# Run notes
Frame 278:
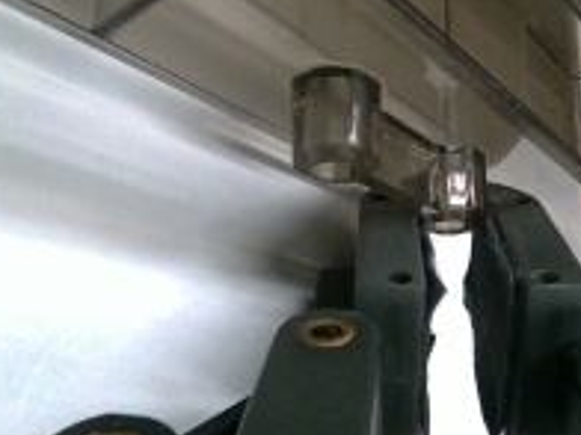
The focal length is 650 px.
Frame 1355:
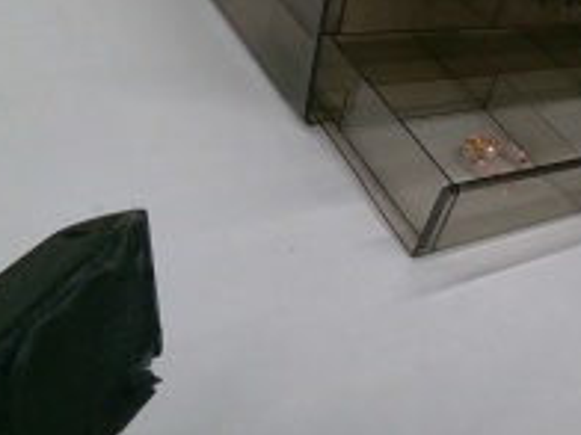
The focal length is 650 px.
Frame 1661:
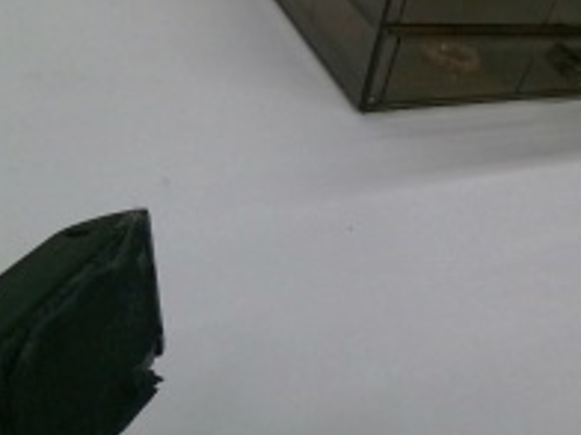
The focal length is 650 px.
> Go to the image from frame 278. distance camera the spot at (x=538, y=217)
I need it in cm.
Roughly 8.7 centimeters.
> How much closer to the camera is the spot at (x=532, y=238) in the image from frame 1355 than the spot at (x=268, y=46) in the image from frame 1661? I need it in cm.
5.6 centimeters.
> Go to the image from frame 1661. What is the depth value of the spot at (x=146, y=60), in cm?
Roughly 25.3 centimeters.
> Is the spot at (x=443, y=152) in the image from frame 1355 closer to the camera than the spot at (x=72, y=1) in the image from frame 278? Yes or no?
No.
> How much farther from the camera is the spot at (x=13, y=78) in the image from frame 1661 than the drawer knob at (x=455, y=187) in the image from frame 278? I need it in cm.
13.9 centimeters.
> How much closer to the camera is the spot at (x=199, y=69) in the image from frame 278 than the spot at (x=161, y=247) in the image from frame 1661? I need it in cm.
10.8 centimeters.
